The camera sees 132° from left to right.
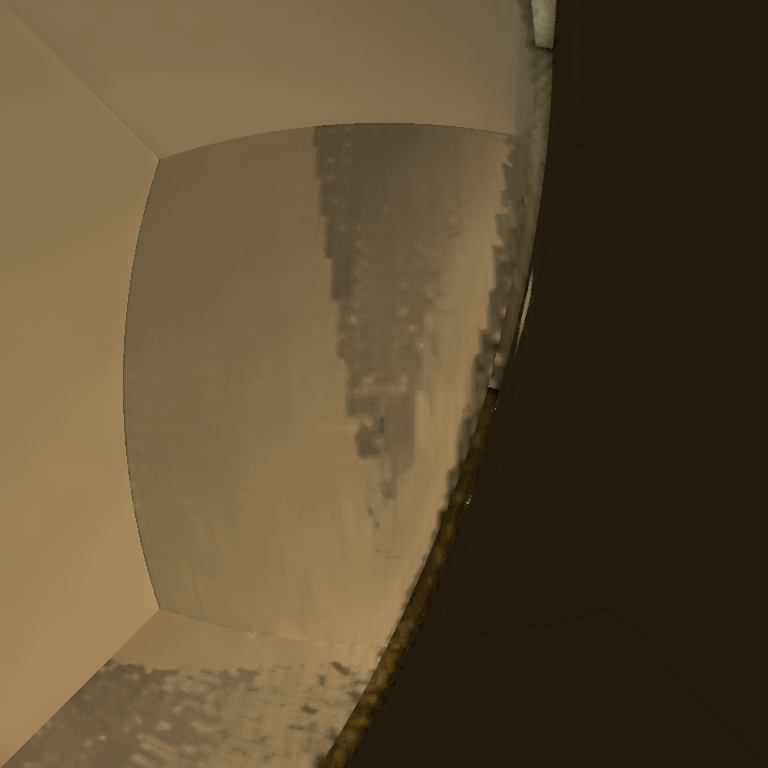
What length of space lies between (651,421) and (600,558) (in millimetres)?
45

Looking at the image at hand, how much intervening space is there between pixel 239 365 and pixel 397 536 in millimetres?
322

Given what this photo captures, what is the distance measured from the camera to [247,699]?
3.70 inches

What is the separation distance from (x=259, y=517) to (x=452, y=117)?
0.676 feet

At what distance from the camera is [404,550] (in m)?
0.446

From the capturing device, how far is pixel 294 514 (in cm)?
10.3

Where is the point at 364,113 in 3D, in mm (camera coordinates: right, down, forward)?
(-6, -77, 73)

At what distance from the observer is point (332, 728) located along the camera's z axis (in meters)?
0.509

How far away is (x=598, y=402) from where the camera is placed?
0.435 feet

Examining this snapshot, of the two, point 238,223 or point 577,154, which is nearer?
point 238,223

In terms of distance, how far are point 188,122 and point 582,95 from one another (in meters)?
0.470

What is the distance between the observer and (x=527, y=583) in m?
0.141

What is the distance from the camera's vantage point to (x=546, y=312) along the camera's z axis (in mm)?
448

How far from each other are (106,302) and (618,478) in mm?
135

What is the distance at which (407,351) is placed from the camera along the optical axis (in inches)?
6.90

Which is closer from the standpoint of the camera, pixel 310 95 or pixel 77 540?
pixel 77 540

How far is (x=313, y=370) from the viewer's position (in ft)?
0.304

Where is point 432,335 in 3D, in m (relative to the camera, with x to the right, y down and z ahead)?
(0.033, -0.033, 0.221)

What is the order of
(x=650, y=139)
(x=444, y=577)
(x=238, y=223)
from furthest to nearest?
(x=444, y=577) > (x=650, y=139) > (x=238, y=223)

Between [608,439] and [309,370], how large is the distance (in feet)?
0.370

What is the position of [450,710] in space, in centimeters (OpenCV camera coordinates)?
(4.3, 21.1, 13.7)

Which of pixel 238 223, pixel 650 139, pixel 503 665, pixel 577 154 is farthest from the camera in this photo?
pixel 577 154

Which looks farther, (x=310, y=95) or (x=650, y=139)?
(x=650, y=139)
